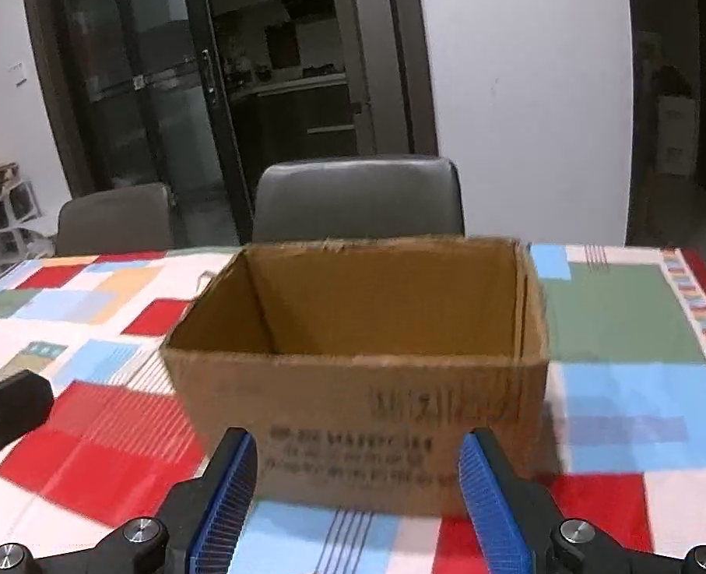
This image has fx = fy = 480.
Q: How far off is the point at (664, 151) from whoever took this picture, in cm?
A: about 279.1 centimeters
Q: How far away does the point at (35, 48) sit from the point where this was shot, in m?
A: about 1.492 meters
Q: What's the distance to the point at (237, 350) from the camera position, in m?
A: about 0.379 meters
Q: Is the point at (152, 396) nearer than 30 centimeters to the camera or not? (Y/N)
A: N
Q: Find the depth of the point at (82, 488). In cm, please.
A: about 36.9 centimeters
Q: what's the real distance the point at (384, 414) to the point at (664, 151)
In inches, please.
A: about 138.0 inches
